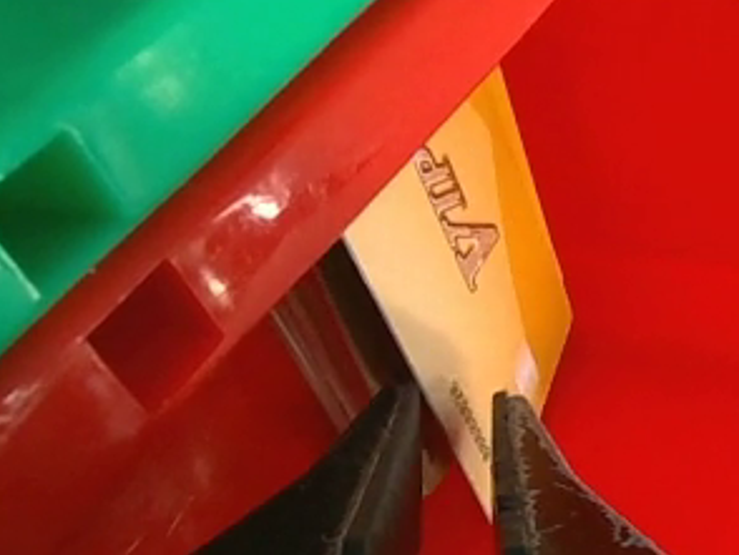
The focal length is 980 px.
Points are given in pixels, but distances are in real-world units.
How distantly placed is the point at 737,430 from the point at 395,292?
6.7cm

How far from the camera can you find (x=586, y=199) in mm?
189

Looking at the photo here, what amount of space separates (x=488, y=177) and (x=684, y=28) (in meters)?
0.042

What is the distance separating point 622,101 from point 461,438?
6.5 centimetres

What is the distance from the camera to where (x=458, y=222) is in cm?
16.3

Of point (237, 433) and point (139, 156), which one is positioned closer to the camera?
point (139, 156)

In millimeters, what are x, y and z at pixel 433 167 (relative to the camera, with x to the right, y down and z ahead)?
(10, -18, 157)

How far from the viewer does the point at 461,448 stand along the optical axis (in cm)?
16.1

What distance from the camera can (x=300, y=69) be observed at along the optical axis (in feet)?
0.226

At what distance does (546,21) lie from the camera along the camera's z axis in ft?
0.543

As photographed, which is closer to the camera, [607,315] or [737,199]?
[737,199]

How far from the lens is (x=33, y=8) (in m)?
0.070

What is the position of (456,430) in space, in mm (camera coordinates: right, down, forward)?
(14, 25, 159)

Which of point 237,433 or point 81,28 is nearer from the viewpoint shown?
point 81,28

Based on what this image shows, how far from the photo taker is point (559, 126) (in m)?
0.180

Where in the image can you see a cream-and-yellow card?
(486, 267)

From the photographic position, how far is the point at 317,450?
0.179 m

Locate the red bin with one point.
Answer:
(692, 121)
